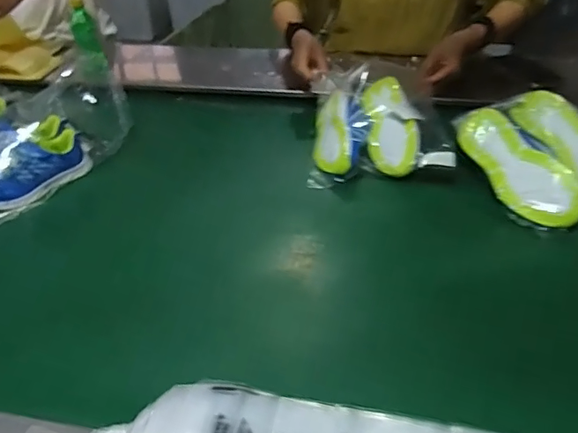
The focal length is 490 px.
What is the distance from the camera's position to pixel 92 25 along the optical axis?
113.6 centimetres

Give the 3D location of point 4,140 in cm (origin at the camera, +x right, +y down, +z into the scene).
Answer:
(-48.1, -12.9, 80.3)

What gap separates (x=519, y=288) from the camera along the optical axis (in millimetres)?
783

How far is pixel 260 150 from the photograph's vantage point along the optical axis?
3.083 ft

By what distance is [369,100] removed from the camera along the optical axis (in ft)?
3.088

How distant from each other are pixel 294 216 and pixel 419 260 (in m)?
0.227

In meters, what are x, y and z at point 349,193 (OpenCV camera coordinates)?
(0.104, -0.040, 0.866)

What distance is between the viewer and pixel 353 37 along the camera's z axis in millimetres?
1219

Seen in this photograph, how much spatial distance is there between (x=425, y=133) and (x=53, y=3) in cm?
104.0

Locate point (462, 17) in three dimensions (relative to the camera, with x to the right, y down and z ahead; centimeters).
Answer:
(40.1, -46.4, 117.8)

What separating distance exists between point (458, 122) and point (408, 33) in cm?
40.3

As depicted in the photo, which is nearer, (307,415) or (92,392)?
(307,415)

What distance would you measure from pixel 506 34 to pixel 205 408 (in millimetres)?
1047

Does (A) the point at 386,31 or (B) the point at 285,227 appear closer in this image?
(B) the point at 285,227

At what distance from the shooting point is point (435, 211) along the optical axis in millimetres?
837

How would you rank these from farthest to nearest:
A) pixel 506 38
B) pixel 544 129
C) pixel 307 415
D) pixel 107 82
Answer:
pixel 506 38
pixel 107 82
pixel 544 129
pixel 307 415

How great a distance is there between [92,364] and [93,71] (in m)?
0.526

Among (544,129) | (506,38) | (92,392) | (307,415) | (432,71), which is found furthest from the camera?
(506,38)

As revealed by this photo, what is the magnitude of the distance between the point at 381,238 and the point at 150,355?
439 mm

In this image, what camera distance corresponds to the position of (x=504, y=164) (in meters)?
0.797

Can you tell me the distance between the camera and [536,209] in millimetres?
761

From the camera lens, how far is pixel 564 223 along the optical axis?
740 millimetres

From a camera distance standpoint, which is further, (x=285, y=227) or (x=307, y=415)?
(x=285, y=227)
